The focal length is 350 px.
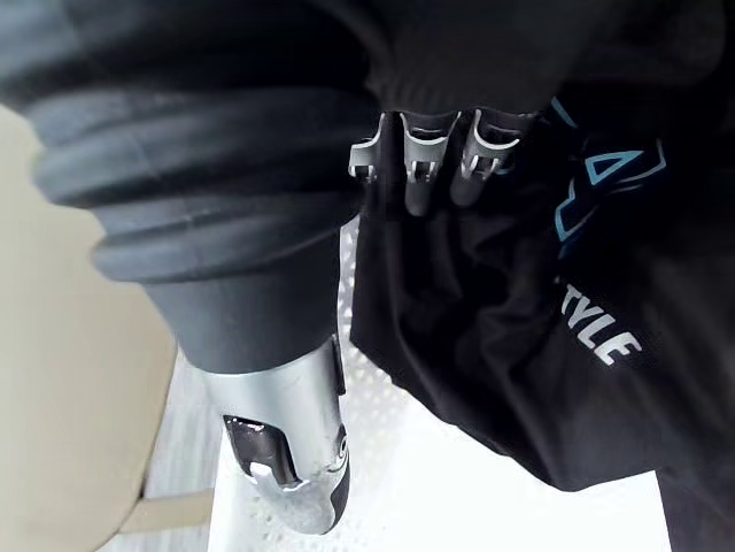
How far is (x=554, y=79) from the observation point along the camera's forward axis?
0.257 ft

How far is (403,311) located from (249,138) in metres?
0.131

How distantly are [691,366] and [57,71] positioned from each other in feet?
0.580

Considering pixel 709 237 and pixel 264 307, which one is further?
pixel 709 237

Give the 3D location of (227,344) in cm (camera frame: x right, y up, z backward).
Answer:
(-2.4, -1.0, -6.5)

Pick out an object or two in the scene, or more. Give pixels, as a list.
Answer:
- clothes [550,311]

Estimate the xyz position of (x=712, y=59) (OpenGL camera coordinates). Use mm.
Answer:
(109, 72, -106)

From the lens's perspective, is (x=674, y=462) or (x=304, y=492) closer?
(x=304, y=492)

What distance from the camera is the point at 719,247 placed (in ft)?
0.399

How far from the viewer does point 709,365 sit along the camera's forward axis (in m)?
0.116

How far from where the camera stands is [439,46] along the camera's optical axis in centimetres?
6.6

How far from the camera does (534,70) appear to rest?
2.96 inches

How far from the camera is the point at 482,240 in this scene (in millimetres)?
167

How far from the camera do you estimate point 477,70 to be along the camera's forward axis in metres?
0.076

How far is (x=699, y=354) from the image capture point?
118 millimetres

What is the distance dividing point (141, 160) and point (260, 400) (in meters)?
0.048

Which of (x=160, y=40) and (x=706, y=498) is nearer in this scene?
(x=160, y=40)
